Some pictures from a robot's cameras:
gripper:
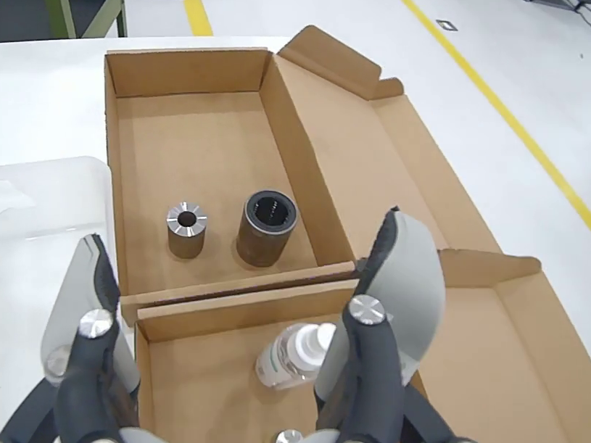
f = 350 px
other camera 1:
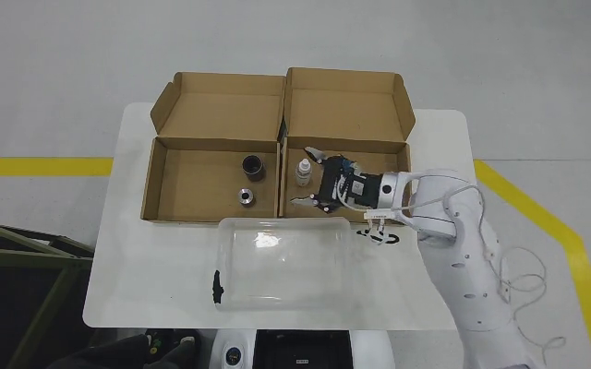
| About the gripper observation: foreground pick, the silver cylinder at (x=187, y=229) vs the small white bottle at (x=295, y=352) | The small white bottle |
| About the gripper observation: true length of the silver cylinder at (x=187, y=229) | 59 mm |
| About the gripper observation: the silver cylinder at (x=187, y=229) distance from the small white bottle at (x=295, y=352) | 158 mm |
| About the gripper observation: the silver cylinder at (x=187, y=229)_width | 35 mm |
